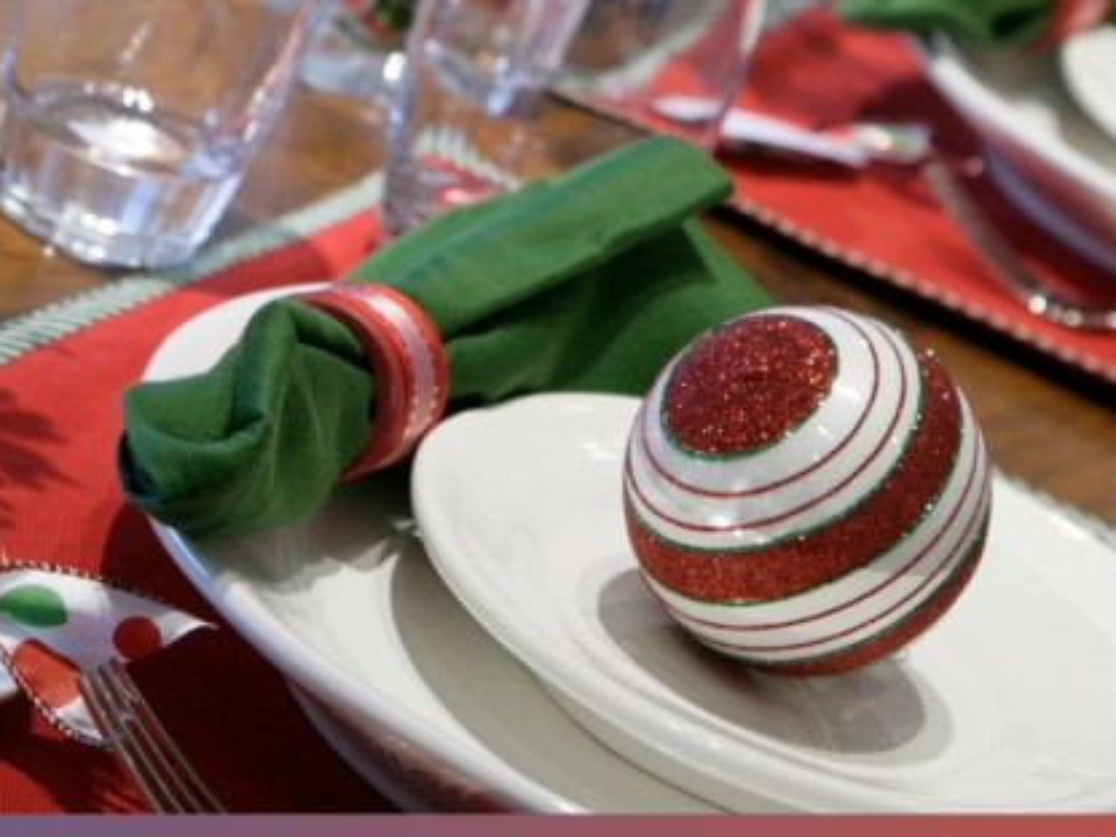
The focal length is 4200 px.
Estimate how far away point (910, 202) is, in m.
1.258
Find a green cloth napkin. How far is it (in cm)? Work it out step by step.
Location: (492, 317)
Endpoints: (119, 478), (728, 191)
Apparent span = √((728 - 119)² + (478 - 191)²) = 673 px
Actual span ≈ 15.0 cm
Distance from the camera = focal length · actual span / apparent span = 4200 · 15.0 / 673 = 93.6 cm
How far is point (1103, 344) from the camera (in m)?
1.196
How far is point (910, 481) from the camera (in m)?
0.849
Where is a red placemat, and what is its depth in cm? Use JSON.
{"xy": [210, 685], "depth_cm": 86.2}
